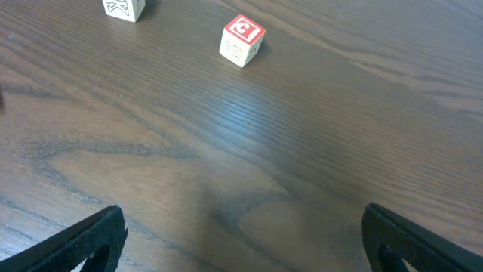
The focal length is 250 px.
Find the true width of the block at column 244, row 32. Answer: Approx. 1.6in.
